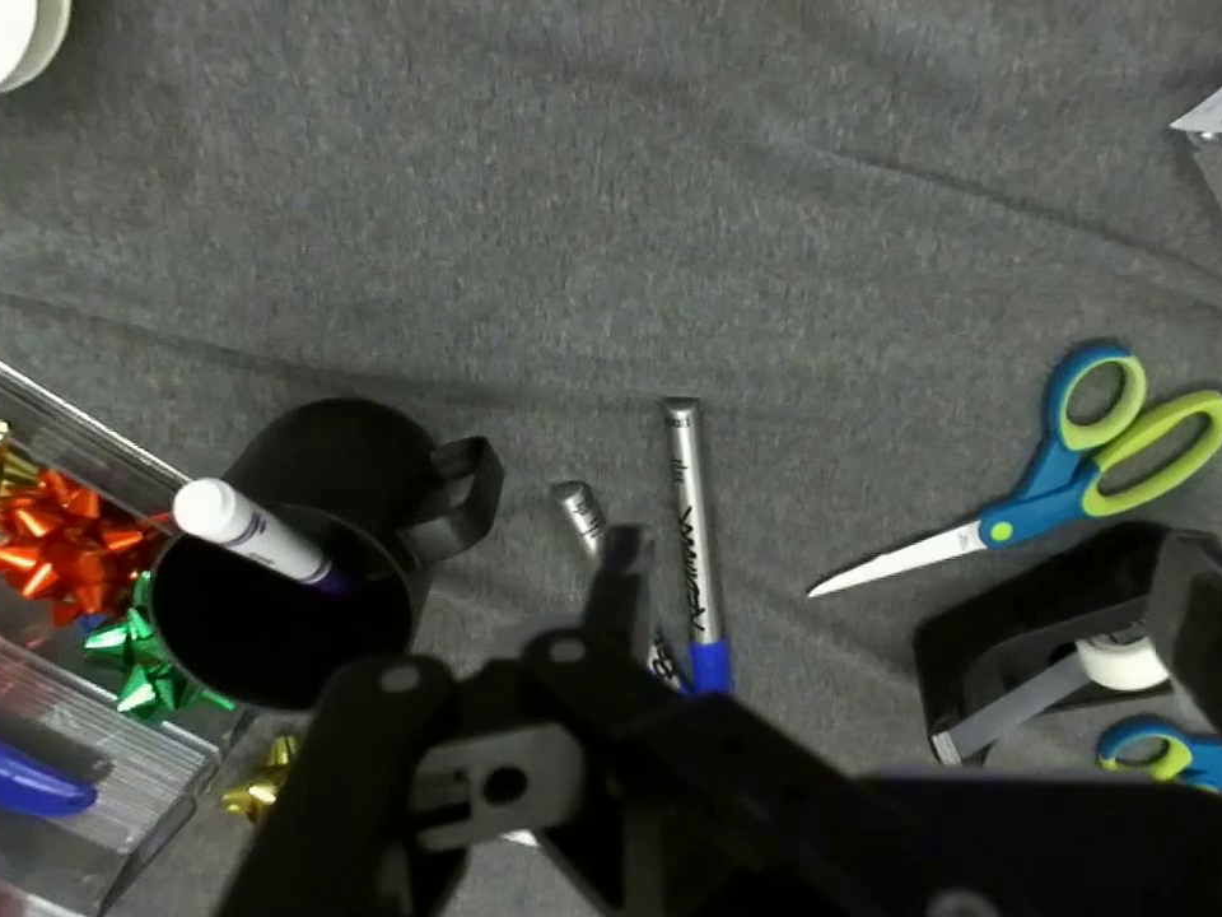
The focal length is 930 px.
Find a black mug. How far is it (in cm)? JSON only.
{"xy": [390, 494], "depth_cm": 32.6}
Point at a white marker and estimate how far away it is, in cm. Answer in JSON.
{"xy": [220, 517], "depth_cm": 25.8}
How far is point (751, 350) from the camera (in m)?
0.392
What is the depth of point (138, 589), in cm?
37.3
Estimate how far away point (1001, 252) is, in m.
0.383
